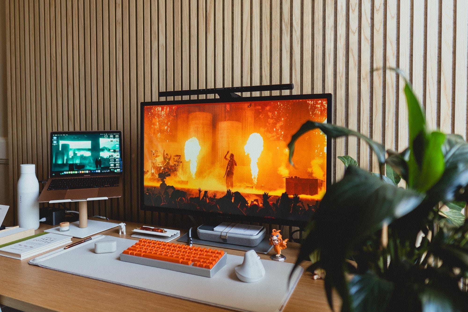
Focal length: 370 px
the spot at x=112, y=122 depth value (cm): 163
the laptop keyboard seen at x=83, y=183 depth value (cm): 145
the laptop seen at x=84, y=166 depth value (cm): 147
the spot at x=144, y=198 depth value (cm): 137
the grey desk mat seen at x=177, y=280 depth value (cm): 95
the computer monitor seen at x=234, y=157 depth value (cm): 123
